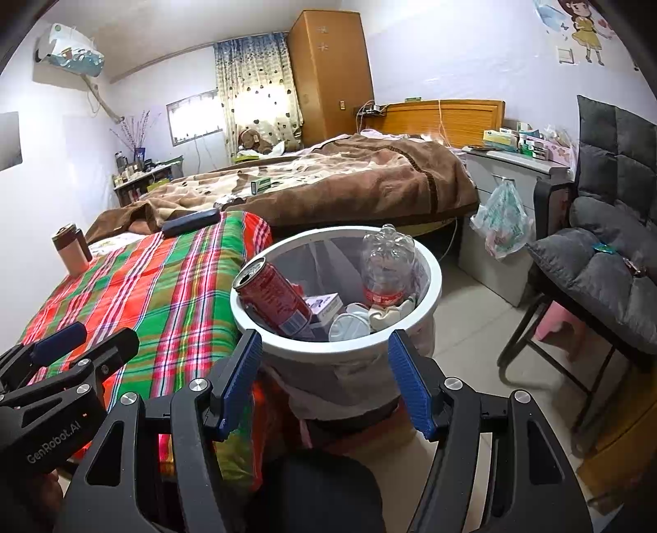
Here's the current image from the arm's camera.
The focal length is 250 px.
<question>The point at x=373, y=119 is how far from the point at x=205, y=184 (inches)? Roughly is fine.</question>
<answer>58 in</answer>
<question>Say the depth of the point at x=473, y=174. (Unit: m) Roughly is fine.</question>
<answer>0.82 m</answer>
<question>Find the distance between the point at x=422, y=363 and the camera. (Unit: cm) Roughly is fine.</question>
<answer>9 cm</answer>
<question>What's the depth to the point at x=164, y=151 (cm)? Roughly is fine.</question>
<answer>220 cm</answer>
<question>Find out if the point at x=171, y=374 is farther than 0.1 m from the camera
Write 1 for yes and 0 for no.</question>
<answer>1</answer>
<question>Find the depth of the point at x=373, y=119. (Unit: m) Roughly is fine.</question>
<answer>1.86 m</answer>
